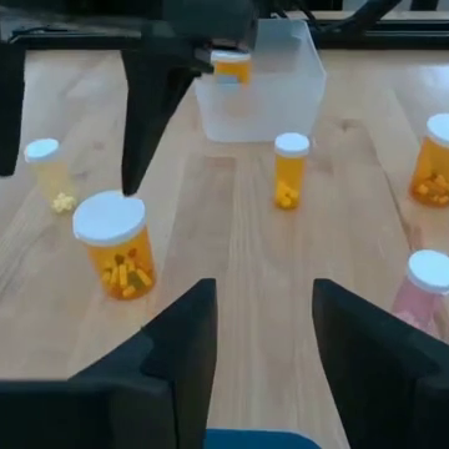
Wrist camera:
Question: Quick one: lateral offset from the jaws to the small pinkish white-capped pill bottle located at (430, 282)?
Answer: Right by 96 mm

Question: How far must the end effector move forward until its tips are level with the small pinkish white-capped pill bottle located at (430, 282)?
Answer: About 94 mm

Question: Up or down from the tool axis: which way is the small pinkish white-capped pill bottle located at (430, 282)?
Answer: Down

